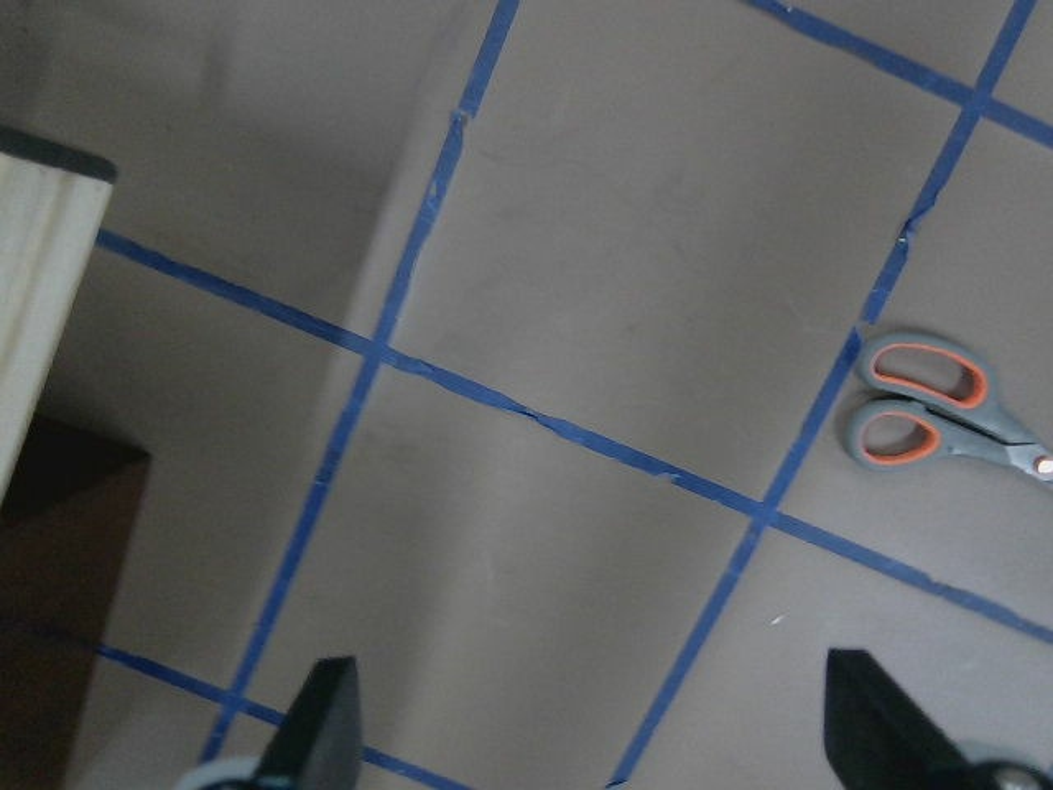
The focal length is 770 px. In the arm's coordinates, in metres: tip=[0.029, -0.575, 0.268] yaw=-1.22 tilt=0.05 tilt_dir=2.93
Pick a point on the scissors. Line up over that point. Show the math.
Scissors: at (951, 420)
Spot straight below the gripper: (564, 425)
Offset right in the picture ≈ 0.214 m
Offset up in the picture ≈ -0.001 m
Picture right, in the arm's axes = (cos(yaw), sin(yaw)) = (cos(-1.22), sin(-1.22)) = (0.344, -0.939)
Picture up, in the arm's axes = (-sin(yaw), cos(yaw)) = (0.939, 0.344)
Move = offset right * picture right + offset up * picture up = 0.214 * (0.344, -0.939) + (-0.001) * (0.939, 0.344) = (0.073, -0.201) m
New position = tip + move = (0.029, -0.575) + (0.073, -0.201) = (0.102, -0.776) m
Distance to move = sqrt(0.073^2 + (-0.201)^2) = 0.214 m
Lined up to begin with (within 0.02 m)? 0.214 >= 0.02, so no
